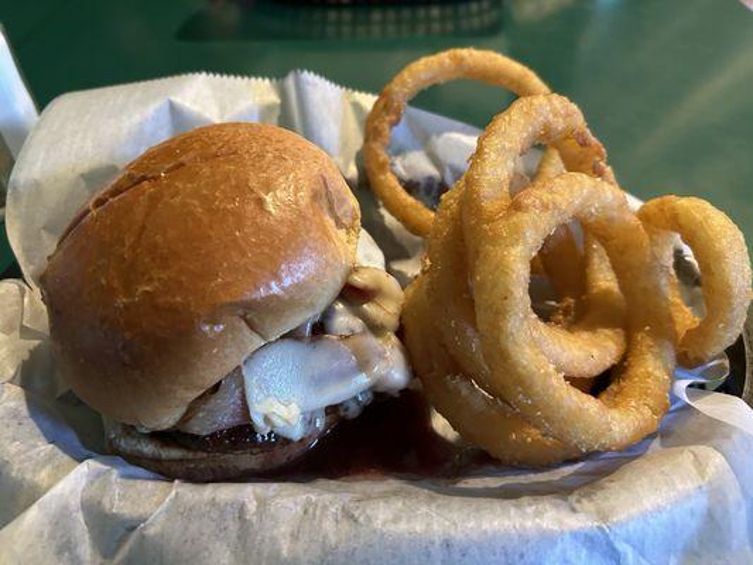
Operator: If you measured straight from the burger at pixel (222, 304) to the burger patty at pixel (242, 438) with a ruler, what would you get, in meters?
Robot: 0.050 m
Operator: How far away does the melted white cheese sit from the point where this was shot, in meters?
Robot: 0.330 m
Operator: If I'm looking through this camera, how far away is the burger patty, in meters?
Robot: 0.331 m
Operator: How far does the camera sit from the burger, in meters?
Robot: 0.304 m
